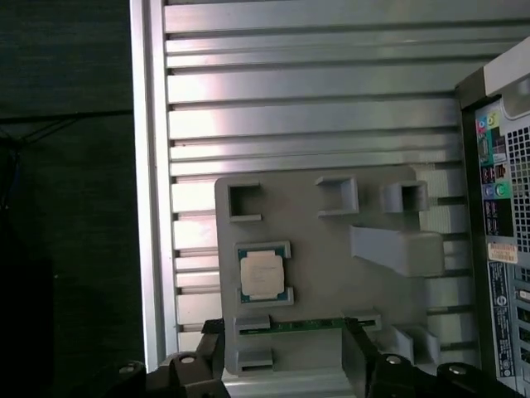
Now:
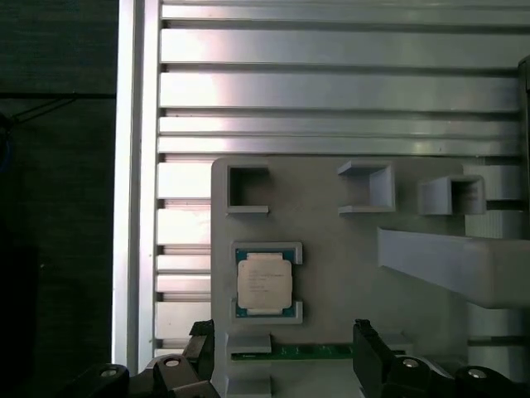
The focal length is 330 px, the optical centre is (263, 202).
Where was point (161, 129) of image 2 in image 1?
[172, 157]
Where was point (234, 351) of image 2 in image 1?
[242, 328]
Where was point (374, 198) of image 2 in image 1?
[344, 202]
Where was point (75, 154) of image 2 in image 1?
[81, 169]
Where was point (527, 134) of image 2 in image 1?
[464, 144]
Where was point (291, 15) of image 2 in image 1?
[270, 58]
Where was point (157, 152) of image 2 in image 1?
[170, 175]
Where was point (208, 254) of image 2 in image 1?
[216, 254]
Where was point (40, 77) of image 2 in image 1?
[42, 99]
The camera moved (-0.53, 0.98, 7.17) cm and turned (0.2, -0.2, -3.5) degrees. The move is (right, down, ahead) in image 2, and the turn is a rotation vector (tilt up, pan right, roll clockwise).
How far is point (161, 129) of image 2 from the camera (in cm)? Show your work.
In image 1: (172, 157)
Lens distortion: small
Without the rotation = (172, 157) rotated by (-0.2, 0.2, 3.5) degrees = (176, 153)
Parallax in y = 153 - 129 = 24 px
Pixels from centre = 153 - 202 = -49 px
Depth = (focal length * move down - pixels from centre * move ahead) / parallax = (330 * 0.98 - (-49) * 7.17) / 24 = (323.4 - (-351.33)) / 24 = 674.73 / 24 = 28.1 cm
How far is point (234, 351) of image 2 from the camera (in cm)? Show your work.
In image 1: (242, 328)
Lens distortion: small
Without the rotation = (242, 328) rotated by (-0.2, 0.2, 3.5) degrees = (235, 328)
Parallax in y = 328 - 351 = -23 px
Pixels from centre = 328 - 202 = 126 px
Depth = (focal length * move down - pixels from centre * move ahead) / parallax = (330 * 0.98 - 126 * 7.17) / (-23) = (323.4 - 903.42) / (-23) = -580.02 / (-23) = 25.2 cm
